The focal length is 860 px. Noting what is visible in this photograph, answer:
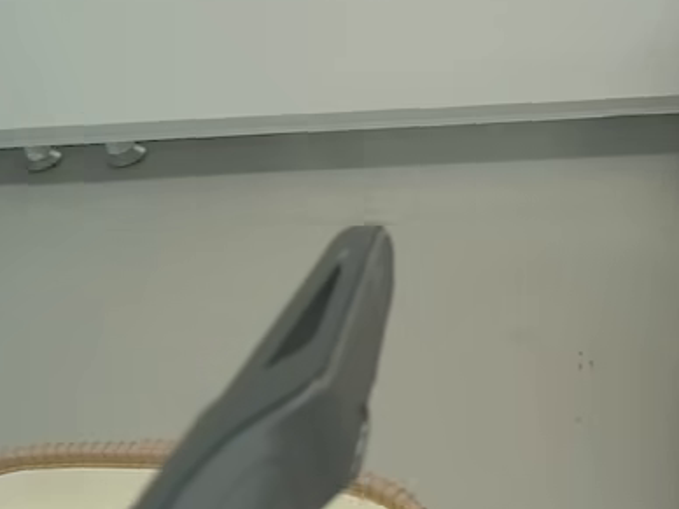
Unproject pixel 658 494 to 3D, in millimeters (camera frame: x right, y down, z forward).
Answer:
(207, 158, 545)

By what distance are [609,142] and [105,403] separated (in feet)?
1.650

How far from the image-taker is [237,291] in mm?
773

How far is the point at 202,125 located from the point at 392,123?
17.8 centimetres

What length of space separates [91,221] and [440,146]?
0.340 metres

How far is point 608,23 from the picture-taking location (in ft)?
2.291

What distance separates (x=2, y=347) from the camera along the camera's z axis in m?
0.780

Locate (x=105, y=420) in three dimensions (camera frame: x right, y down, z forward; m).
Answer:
(-0.167, 0.121, 0.699)

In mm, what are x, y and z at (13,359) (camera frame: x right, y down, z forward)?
(-254, 82, 765)

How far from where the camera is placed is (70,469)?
1.590ft

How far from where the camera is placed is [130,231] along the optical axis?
2.824 ft

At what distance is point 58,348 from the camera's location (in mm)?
763

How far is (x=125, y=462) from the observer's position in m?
0.476

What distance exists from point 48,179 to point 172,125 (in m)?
0.177

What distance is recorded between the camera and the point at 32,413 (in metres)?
0.718

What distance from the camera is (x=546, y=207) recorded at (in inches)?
30.42
